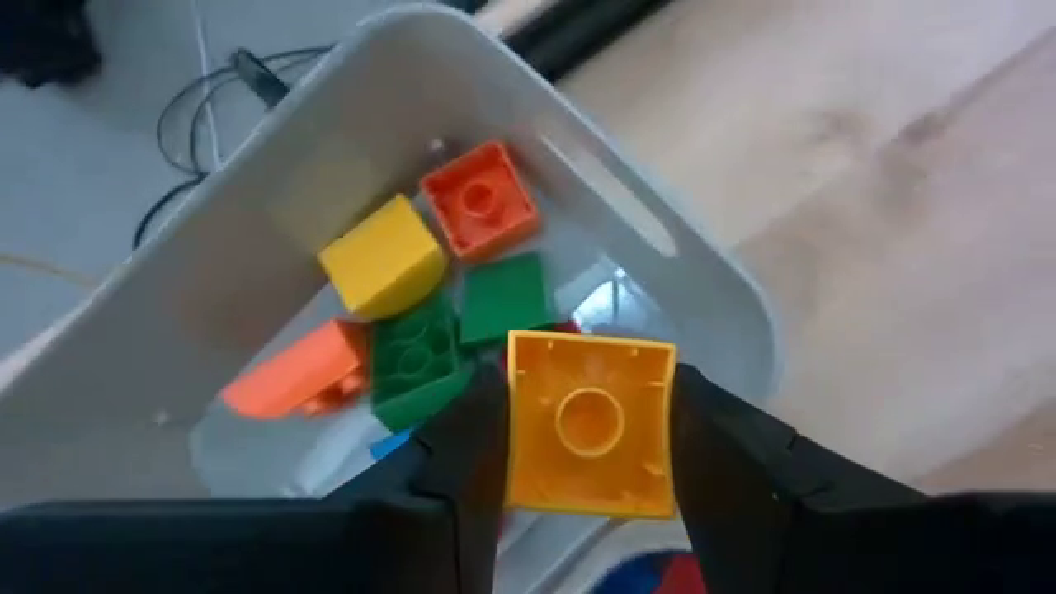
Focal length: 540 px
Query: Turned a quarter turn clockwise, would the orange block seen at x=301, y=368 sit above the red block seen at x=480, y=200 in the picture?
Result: yes
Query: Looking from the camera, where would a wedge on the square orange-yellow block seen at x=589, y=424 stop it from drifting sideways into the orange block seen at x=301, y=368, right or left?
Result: left
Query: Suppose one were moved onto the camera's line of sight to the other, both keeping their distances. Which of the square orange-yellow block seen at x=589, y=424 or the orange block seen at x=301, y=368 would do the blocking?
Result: the square orange-yellow block
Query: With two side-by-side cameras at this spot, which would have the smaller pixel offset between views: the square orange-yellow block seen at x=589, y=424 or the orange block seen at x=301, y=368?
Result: the orange block
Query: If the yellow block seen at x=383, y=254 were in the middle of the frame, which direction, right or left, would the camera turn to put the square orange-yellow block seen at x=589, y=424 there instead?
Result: right
